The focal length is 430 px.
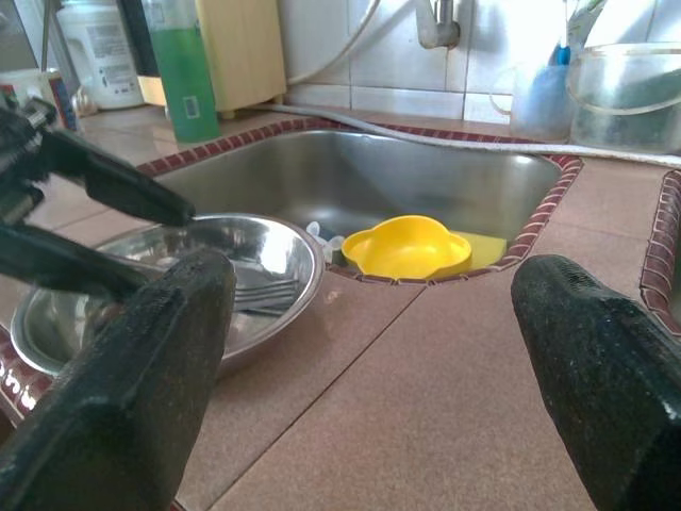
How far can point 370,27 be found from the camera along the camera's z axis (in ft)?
2.069

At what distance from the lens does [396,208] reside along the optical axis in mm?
621

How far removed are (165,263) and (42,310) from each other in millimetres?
79

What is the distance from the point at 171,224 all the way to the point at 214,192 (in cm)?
34.1

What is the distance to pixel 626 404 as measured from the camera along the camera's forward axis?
6.1 cm

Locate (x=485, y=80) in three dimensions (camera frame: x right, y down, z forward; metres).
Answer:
(0.193, -0.224, 0.567)

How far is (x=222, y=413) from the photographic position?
6.90 inches

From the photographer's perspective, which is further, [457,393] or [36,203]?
[36,203]

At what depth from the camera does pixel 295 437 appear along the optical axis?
163 mm

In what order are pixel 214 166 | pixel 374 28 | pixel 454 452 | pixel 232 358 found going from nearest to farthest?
pixel 454 452 → pixel 232 358 → pixel 214 166 → pixel 374 28

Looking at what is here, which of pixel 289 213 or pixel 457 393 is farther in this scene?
pixel 289 213

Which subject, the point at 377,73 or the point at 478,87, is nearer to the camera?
the point at 478,87

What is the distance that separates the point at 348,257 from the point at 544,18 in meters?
0.361

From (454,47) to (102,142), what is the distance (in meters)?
0.508

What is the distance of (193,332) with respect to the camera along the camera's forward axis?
7.5 cm

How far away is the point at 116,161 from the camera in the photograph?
23.1 cm

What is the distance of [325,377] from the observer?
0.622 ft

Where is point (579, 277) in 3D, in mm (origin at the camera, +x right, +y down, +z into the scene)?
(46, 6, 82)

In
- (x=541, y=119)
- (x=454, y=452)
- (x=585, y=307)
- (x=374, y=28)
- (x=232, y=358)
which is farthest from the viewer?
(x=374, y=28)

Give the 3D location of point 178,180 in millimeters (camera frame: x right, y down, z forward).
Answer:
(-197, -83, 519)

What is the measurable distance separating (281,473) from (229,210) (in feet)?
1.580

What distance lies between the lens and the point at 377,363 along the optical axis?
0.641 feet

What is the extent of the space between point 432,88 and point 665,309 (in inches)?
18.71
